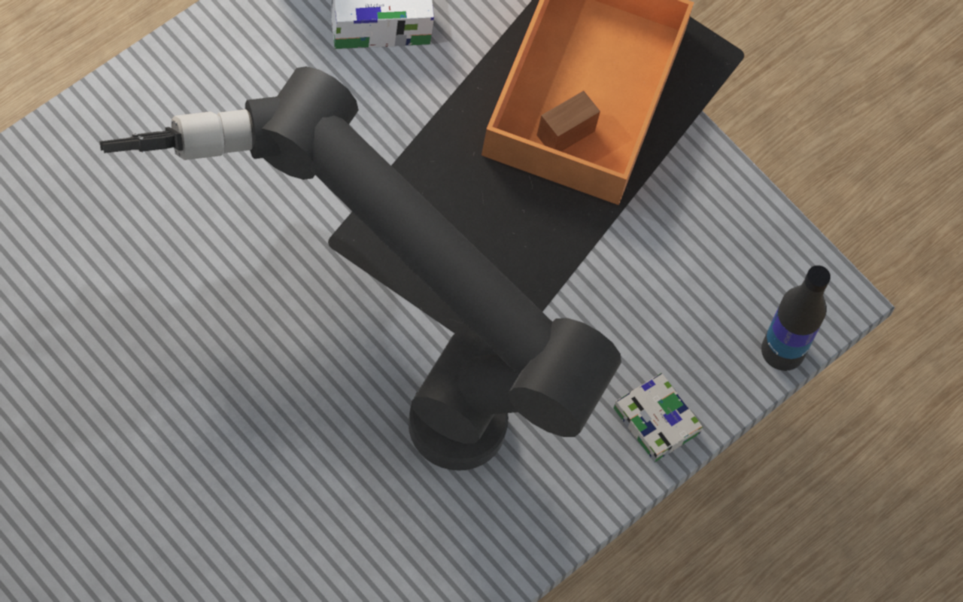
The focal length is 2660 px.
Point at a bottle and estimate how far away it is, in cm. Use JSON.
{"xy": [797, 321], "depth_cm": 342.5}
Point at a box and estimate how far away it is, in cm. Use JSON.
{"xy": [657, 417], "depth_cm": 348.0}
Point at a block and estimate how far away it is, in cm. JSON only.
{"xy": [568, 122], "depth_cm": 361.5}
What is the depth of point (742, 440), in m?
4.25
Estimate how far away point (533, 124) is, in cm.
367.4
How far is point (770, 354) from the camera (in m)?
3.53
